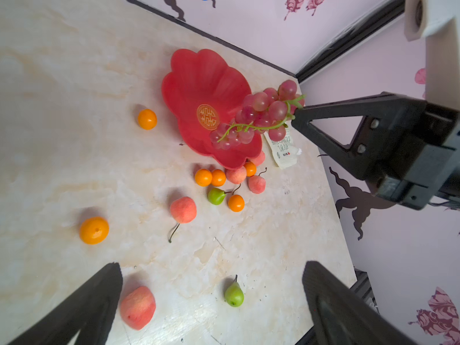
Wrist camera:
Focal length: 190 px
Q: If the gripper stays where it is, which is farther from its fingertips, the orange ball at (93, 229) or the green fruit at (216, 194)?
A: The green fruit
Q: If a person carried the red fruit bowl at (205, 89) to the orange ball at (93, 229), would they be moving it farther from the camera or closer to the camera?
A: Closer
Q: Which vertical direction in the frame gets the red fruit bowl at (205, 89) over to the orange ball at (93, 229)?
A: Down
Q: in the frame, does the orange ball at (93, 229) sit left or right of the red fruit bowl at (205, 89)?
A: Left
